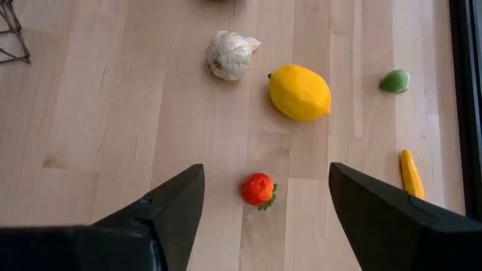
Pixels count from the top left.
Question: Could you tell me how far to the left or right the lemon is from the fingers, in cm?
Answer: right 4.6

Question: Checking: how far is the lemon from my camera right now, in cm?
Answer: 23.6

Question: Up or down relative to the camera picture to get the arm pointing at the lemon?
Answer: up

